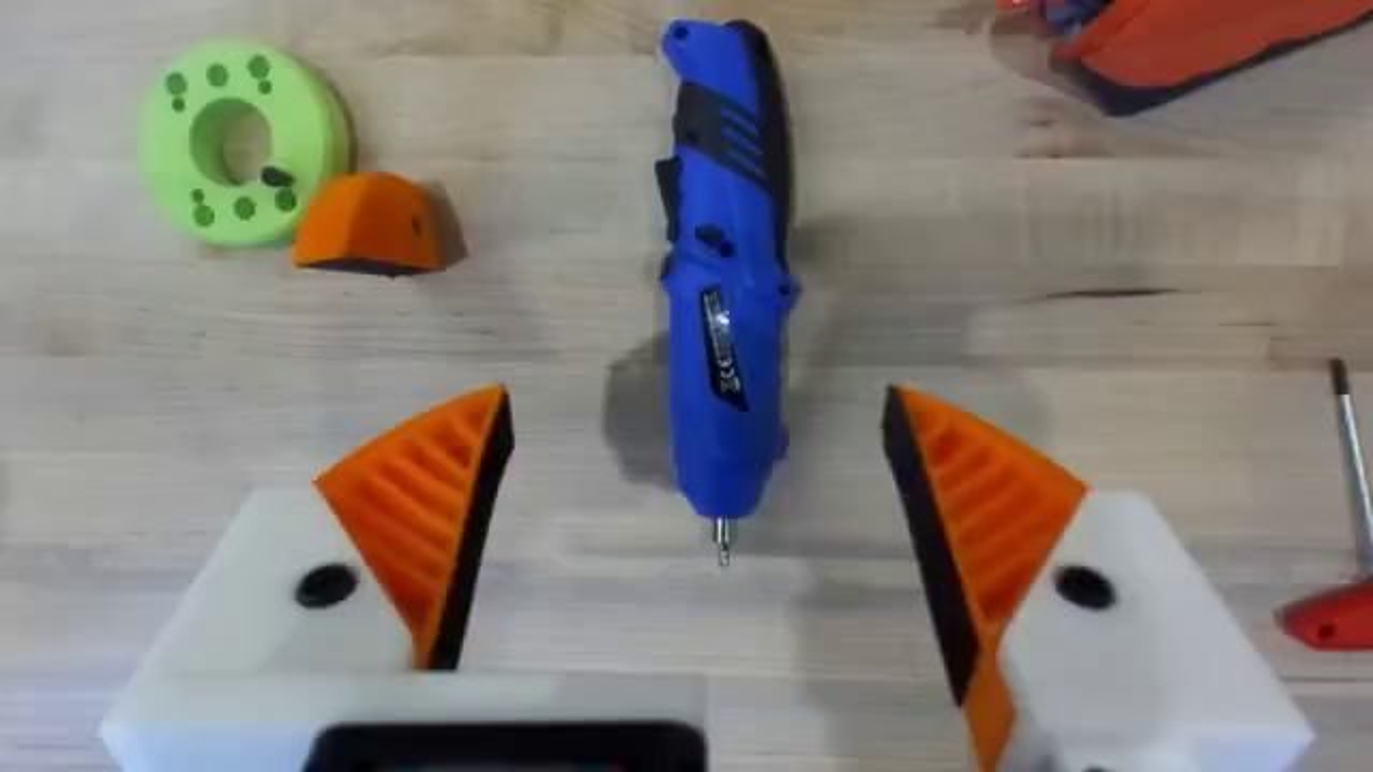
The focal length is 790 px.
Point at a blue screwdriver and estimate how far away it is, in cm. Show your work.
Position in the image: (721, 256)
Opposite edges: (663, 290), (796, 286)
Apparent size = sqrt((796 - 663)^2 + (290 - 286)^2) = 133 px
Real size: about 5.4 cm
Distance from the camera = focal length * real size / apparent size = 790 * 5.4 / 133 = 32.1 cm
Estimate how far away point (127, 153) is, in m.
0.362
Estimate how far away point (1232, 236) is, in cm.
33.7
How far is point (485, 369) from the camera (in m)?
0.361
